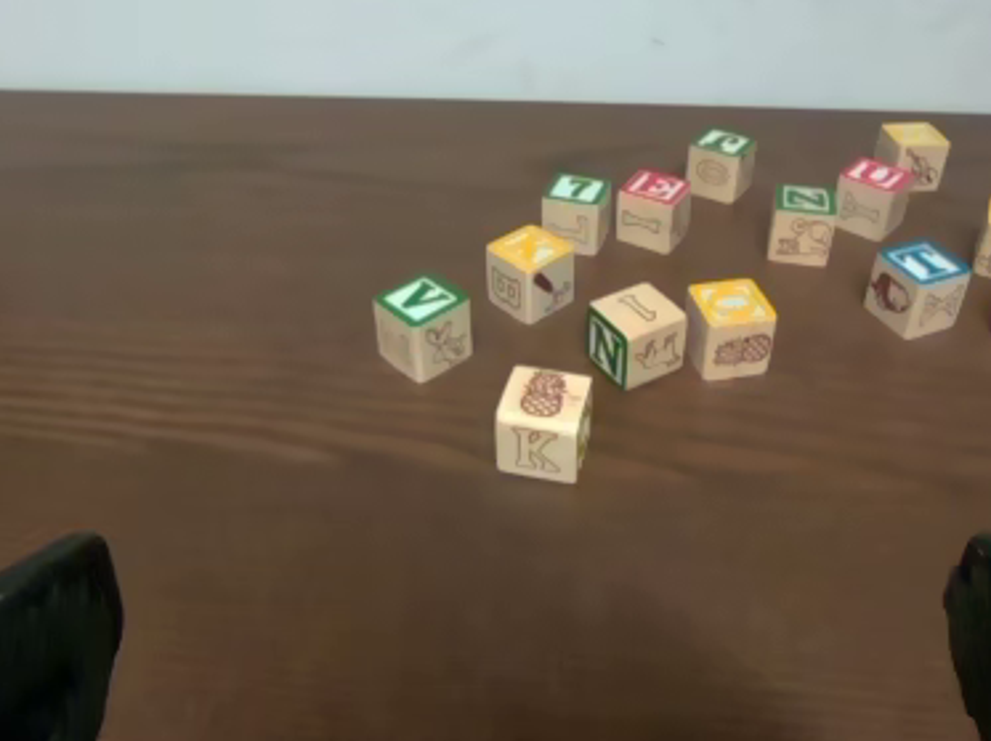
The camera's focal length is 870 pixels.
| required jaw opening for the wooden block near (548, 397) | 3.2 cm |
| the yellow block near (530, 248) / the wooden block near (548, 397) distance | 10.2 cm |
| the wooden block near (548, 397)/the yellow block near (530, 248) closer to camera | The wooden block |
